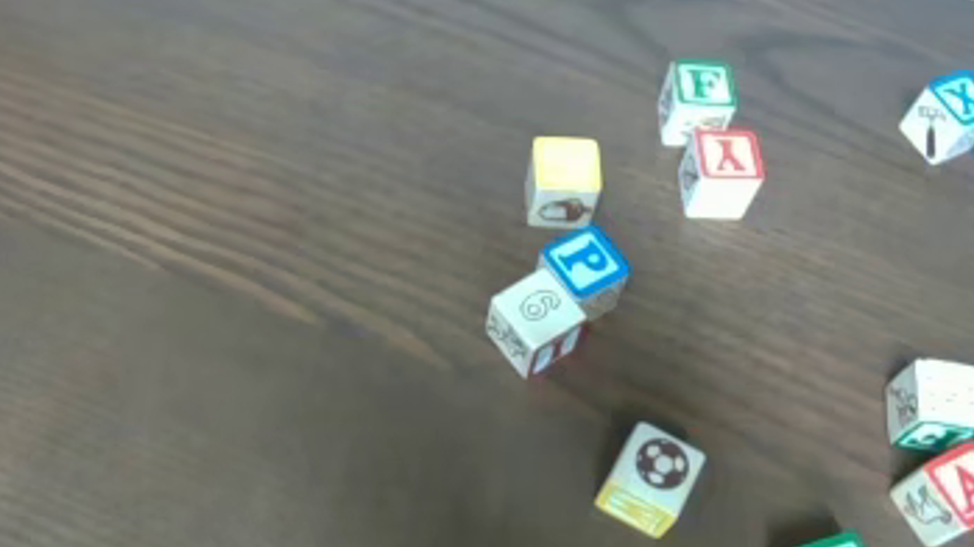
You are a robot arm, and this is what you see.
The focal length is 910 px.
### What would you say the width of the pale wooden cube at 654,475 is? In m, please.
0.030 m

